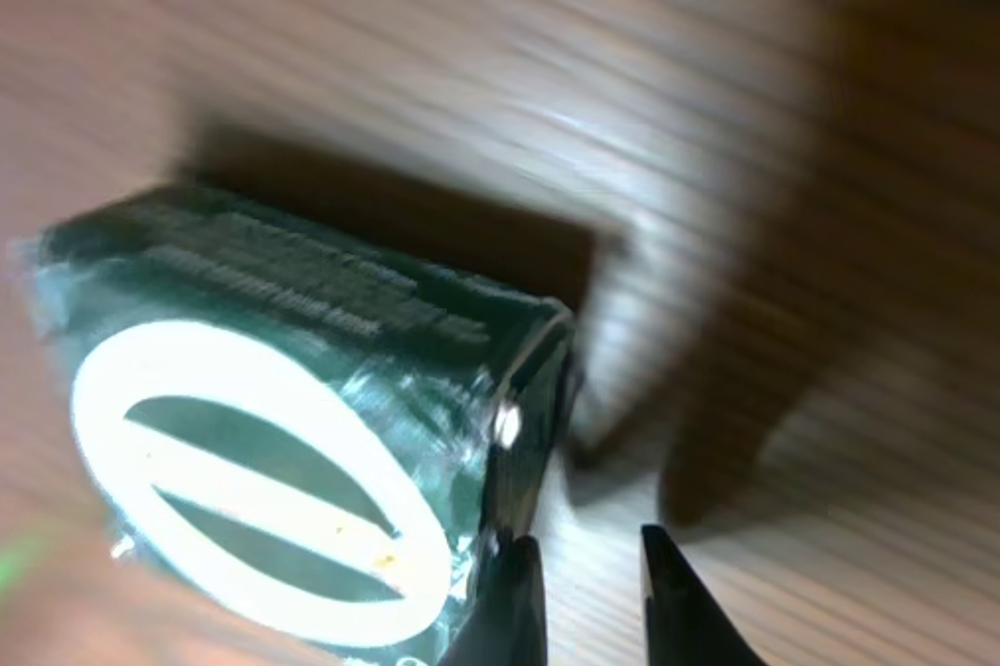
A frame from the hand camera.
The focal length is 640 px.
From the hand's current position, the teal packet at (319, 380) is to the left.
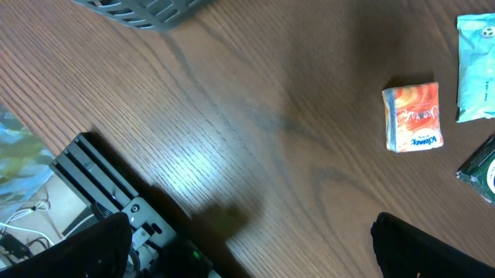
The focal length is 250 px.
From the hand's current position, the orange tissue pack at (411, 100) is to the right.
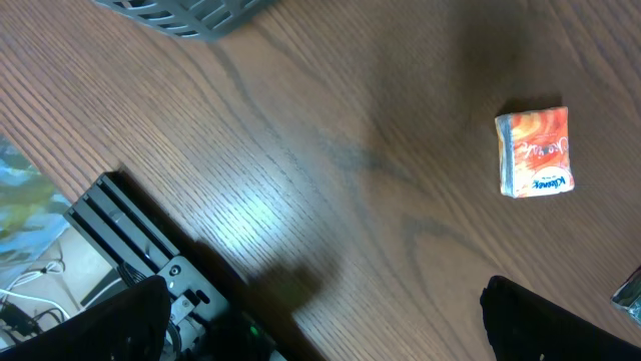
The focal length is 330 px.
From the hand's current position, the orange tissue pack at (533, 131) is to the right.
